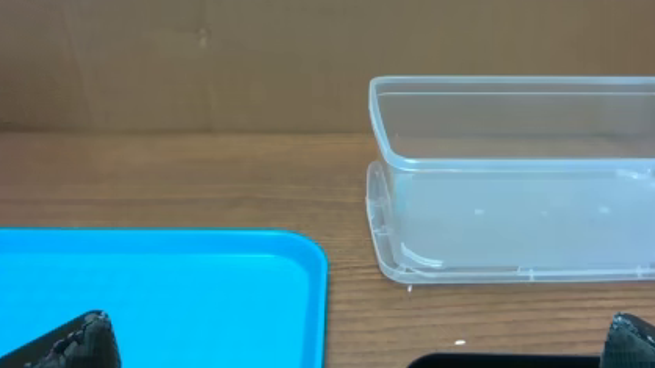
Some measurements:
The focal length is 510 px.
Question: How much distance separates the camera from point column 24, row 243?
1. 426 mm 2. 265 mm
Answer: 1

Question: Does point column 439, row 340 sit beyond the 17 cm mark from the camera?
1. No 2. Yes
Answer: 2

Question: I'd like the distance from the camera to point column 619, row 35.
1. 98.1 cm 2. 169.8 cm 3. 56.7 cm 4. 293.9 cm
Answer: 3

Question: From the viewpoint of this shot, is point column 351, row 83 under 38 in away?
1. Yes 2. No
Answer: 1

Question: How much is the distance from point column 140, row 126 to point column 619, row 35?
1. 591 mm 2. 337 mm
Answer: 1

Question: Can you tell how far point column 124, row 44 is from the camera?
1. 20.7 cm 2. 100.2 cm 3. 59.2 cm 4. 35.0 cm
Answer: 3

